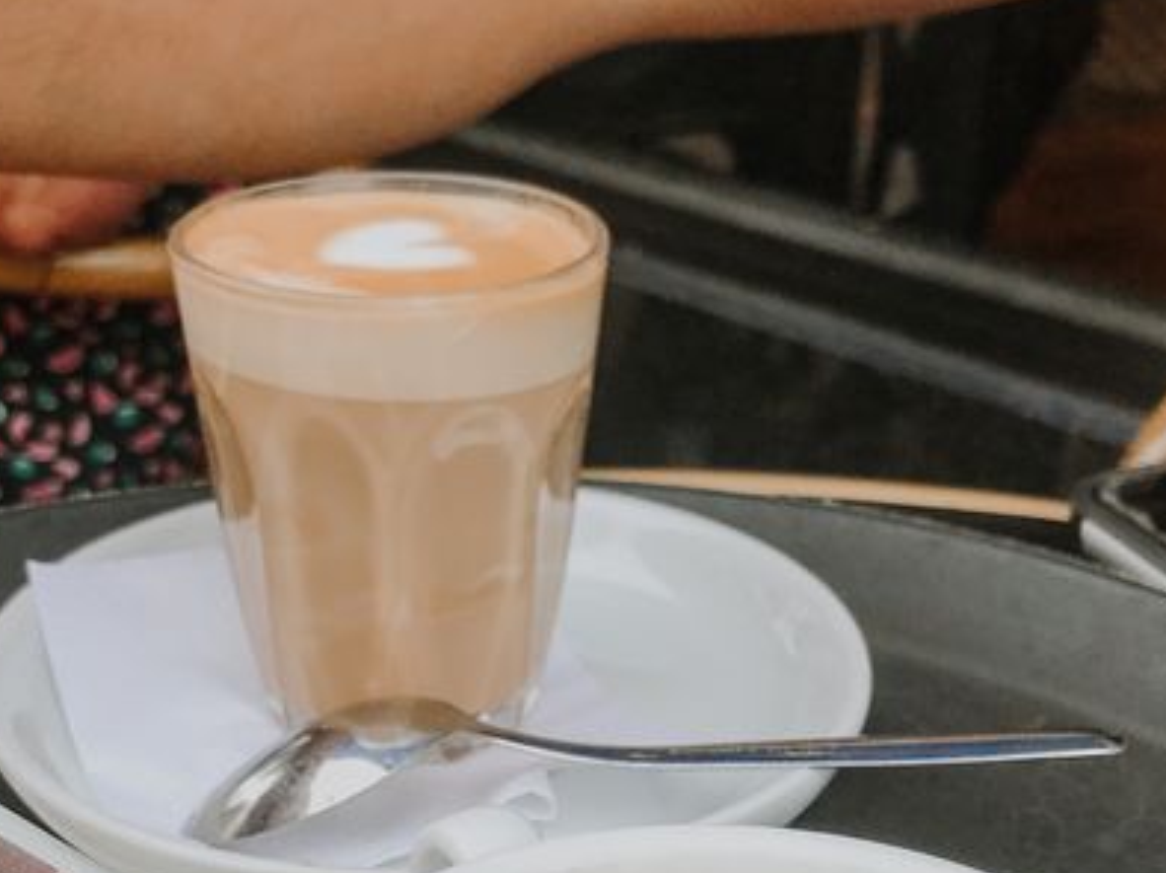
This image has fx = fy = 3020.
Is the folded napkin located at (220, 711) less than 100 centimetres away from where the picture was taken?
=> Yes
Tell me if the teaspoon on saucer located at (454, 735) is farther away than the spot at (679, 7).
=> No
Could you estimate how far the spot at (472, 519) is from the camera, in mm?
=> Approx. 495 millimetres
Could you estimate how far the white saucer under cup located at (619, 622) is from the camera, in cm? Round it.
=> Approx. 53 centimetres
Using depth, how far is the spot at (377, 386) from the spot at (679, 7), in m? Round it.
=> Approx. 0.19 metres
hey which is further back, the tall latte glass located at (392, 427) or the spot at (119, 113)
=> The spot at (119, 113)
